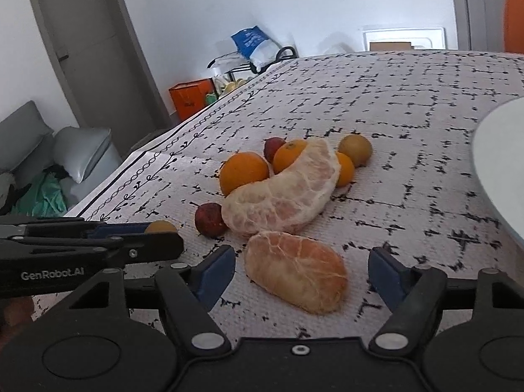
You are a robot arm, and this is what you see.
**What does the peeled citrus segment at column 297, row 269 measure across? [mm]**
It's about 35 millimeters across.

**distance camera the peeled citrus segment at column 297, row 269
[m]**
Around 0.157 meters.

